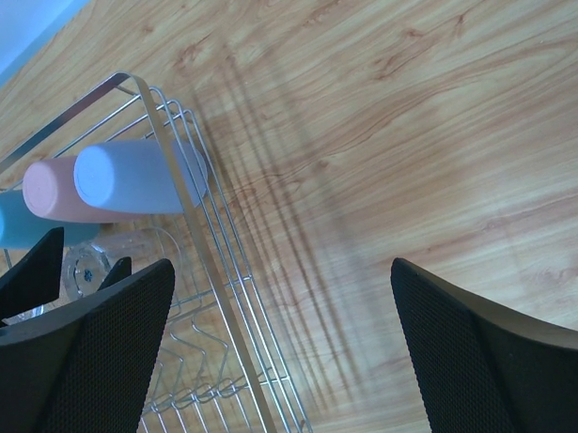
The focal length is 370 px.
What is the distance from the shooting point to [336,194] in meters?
0.358

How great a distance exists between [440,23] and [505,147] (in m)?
0.121

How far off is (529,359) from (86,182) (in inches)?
12.73

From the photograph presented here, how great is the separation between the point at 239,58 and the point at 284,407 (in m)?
0.382

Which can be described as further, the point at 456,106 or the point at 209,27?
the point at 209,27

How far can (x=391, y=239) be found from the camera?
0.341 m

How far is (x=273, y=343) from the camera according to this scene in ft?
1.303

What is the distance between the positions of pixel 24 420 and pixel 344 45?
357 mm

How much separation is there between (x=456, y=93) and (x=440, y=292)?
0.863ft

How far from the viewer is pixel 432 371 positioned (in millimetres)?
108

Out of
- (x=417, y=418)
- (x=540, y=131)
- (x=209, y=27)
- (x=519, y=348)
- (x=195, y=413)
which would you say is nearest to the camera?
(x=519, y=348)

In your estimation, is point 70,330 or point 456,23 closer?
point 70,330

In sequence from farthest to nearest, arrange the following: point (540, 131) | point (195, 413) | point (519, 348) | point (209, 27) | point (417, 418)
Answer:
point (195, 413) → point (209, 27) → point (417, 418) → point (540, 131) → point (519, 348)

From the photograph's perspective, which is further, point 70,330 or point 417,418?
point 417,418

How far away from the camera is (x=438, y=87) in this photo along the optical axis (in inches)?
12.42

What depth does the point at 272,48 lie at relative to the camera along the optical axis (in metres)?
0.372

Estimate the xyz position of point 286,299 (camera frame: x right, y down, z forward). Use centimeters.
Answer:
(-0.3, 8.8, 38.7)

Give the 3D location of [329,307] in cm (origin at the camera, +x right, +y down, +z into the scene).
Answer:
(4.1, 9.2, 37.0)

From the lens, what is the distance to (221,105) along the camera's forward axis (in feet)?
1.315

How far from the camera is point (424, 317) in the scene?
11.4 cm

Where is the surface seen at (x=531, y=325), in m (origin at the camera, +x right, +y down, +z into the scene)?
(0.053, 0.024, 0.079)

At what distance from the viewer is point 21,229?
0.370m

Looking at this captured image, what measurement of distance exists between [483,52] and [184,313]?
1.347 ft
